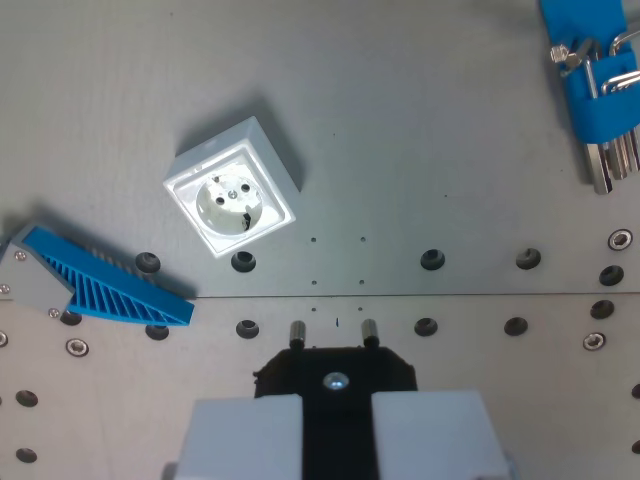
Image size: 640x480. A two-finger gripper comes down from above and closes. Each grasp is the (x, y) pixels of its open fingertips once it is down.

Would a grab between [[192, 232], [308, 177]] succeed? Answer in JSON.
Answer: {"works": true}

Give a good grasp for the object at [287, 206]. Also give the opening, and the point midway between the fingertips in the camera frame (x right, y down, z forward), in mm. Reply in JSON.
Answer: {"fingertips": [[206, 122], [264, 239]], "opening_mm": 87, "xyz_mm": [-55, -44, 399]}

